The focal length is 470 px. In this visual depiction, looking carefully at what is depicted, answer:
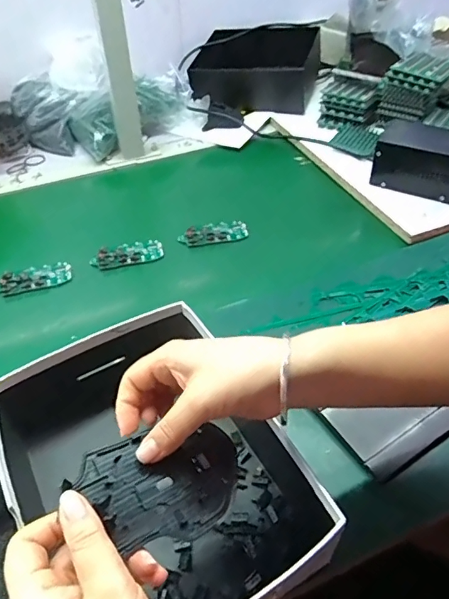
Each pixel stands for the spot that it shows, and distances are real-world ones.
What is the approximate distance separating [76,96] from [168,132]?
0.177 metres

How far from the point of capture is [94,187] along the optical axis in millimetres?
833

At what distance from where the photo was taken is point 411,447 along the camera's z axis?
1.433ft

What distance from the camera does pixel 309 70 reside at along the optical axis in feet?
3.178

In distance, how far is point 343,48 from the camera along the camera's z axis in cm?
102.0

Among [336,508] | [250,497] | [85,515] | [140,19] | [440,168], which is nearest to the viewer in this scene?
[85,515]

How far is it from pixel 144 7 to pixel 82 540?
99.3cm

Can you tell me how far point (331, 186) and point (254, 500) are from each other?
21.36 inches

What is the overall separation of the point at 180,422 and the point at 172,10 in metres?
0.941

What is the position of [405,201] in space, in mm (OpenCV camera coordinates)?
(279, -151, 729)

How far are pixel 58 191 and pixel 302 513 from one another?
0.664 metres

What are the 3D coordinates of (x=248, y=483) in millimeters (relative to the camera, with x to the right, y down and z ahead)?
(21, 162, 419)

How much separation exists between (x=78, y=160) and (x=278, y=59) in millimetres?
491

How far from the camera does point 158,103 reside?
2.822 feet

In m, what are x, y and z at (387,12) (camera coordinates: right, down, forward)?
(0.295, -0.519, 0.855)

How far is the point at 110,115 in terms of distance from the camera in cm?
82.1

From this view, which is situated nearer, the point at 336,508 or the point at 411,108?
the point at 336,508

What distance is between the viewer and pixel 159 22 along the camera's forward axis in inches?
38.17

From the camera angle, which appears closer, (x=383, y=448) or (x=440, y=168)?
(x=383, y=448)

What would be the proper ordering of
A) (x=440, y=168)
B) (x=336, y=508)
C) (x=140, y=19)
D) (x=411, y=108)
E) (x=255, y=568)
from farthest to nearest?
1. (x=140, y=19)
2. (x=411, y=108)
3. (x=440, y=168)
4. (x=255, y=568)
5. (x=336, y=508)

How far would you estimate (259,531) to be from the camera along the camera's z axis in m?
0.390

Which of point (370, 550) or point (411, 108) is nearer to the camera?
point (370, 550)

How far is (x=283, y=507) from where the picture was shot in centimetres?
40.2
